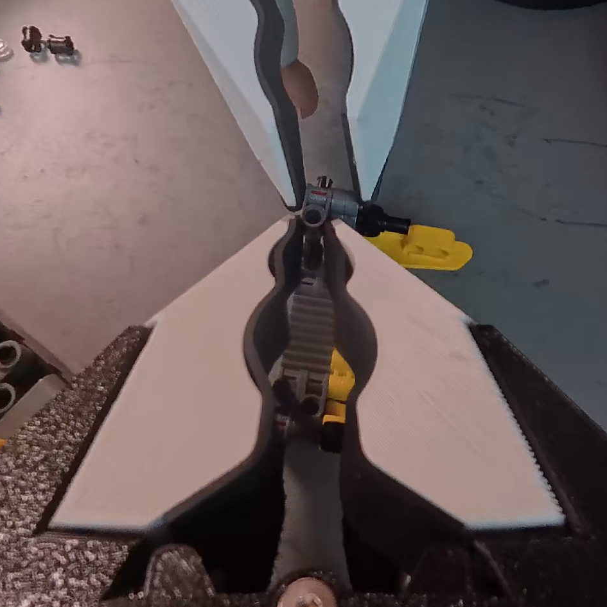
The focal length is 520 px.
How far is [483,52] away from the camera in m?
0.216

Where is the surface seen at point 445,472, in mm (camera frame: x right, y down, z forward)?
(20, 23, 71)

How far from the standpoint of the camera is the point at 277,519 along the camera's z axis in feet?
0.497

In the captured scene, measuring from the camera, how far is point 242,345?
0.093 metres

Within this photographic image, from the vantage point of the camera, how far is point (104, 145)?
201 mm

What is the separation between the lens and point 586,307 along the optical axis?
17.6 centimetres

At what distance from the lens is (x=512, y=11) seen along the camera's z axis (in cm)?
22.4

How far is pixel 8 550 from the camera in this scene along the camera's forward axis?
0.063 metres

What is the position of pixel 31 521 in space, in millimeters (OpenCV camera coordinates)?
(-33, 27, 67)

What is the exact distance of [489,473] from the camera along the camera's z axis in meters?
0.070

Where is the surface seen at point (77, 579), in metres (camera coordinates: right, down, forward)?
(-0.025, 0.031, 0.060)

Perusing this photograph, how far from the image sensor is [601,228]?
0.611 feet
